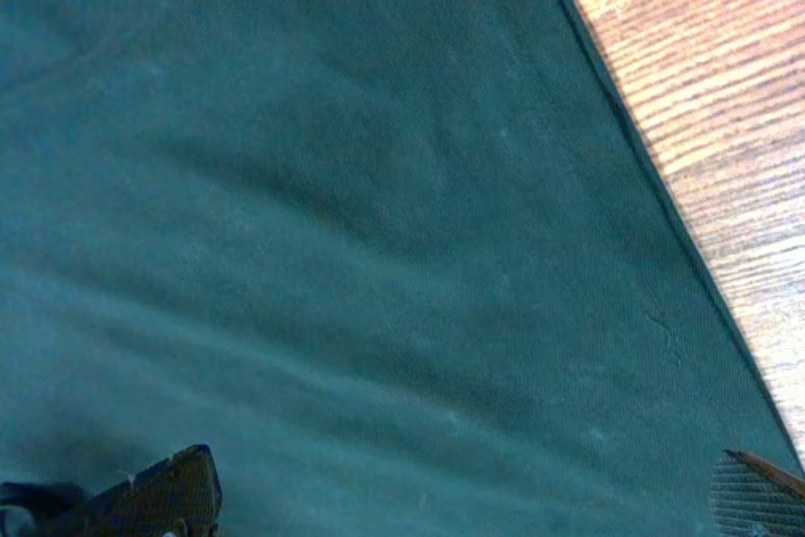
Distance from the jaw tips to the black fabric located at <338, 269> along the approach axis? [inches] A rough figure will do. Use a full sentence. Ignoring sideways offset, the black fabric located at <338, 269> is ahead of the fingertips along the tool axis by 4 inches.
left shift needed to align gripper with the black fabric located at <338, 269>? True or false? true
